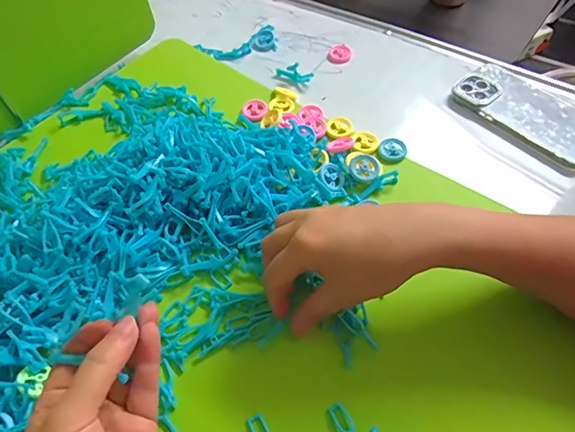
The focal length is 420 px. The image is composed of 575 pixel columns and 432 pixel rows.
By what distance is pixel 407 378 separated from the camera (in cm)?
32.2

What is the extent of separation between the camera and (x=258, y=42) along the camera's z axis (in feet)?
1.90

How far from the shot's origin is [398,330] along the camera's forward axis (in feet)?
1.09

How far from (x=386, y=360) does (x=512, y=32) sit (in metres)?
1.05

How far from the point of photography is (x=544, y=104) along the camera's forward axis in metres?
0.47

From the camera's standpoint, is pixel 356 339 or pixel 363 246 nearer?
pixel 363 246

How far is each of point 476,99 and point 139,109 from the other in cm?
38.6

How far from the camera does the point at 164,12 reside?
2.132 feet

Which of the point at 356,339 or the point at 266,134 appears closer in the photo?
the point at 356,339

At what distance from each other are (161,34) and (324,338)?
1.682ft

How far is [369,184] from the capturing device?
1.372 ft

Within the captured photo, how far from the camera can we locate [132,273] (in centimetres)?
36.8

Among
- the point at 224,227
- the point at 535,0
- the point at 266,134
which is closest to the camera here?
the point at 224,227

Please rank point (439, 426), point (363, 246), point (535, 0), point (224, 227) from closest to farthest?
point (363, 246) < point (439, 426) < point (224, 227) < point (535, 0)

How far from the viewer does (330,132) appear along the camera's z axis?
46.4 centimetres

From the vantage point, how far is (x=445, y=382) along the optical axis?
31.9 cm

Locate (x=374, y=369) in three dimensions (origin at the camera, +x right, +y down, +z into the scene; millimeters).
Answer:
(67, 119, 326)

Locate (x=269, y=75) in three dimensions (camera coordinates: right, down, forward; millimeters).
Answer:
(-23, -180, 543)

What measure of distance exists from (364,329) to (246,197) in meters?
0.16

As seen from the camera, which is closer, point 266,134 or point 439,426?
point 439,426

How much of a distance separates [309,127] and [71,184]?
0.24 meters

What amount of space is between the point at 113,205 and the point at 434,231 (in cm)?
27.4

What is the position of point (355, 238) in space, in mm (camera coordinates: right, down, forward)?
(45, 15, 281)
